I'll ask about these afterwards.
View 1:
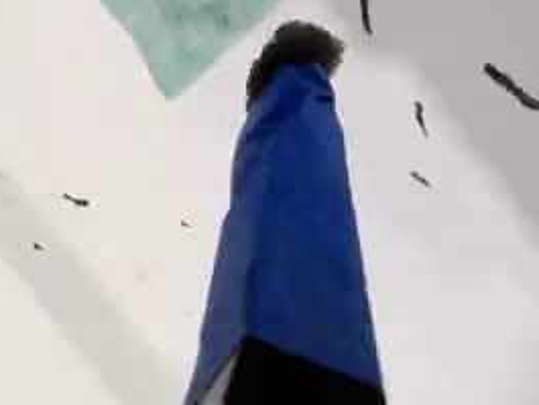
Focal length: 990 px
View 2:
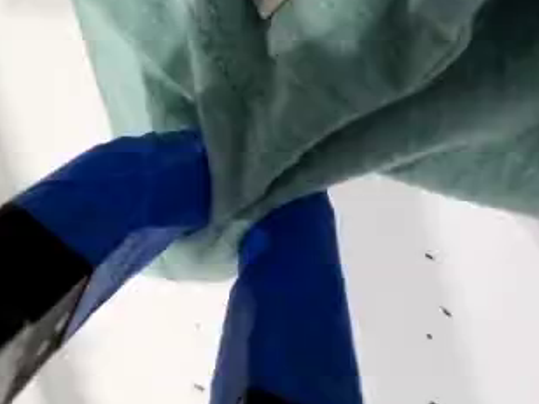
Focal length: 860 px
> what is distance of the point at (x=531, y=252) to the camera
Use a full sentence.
The point at (x=531, y=252) sits 18.6 cm from the camera.
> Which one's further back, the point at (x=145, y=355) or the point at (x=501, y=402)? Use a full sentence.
Of the point at (x=145, y=355) and the point at (x=501, y=402), the one farther from the camera is the point at (x=145, y=355).
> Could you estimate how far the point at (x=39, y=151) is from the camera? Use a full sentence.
The point at (x=39, y=151) is at a depth of 27.8 cm.
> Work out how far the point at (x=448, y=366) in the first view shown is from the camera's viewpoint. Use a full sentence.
The z-distance from the camera to the point at (x=448, y=366) in the first view shown is 27.8 cm.
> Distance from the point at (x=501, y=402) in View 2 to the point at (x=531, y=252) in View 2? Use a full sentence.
The point at (x=501, y=402) in View 2 lies at a distance from the point at (x=531, y=252) in View 2 of about 4.5 cm.
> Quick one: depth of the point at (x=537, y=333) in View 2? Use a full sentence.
The point at (x=537, y=333) in View 2 lies at roughly 19.4 cm from the camera.
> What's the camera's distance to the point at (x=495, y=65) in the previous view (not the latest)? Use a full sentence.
The point at (x=495, y=65) in the previous view (not the latest) sits 23.2 cm from the camera.
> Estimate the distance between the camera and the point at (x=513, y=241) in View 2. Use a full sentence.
In camera coordinates, the point at (x=513, y=241) in View 2 has a depth of 18.7 cm.
